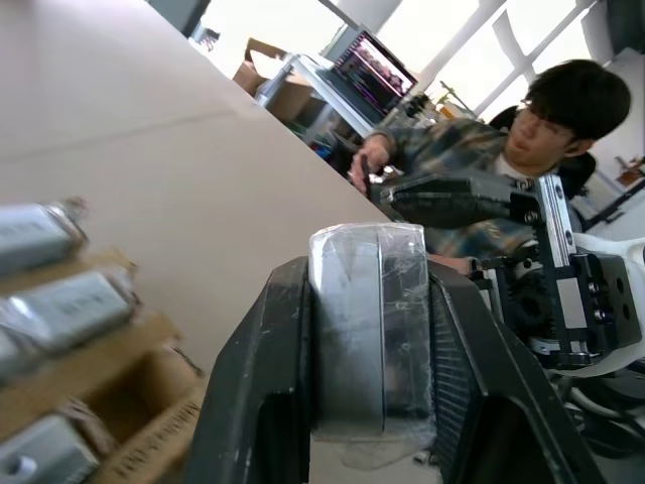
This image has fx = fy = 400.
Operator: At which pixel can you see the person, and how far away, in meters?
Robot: (544, 132), 0.902 meters
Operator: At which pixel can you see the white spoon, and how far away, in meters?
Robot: no white spoon in this image
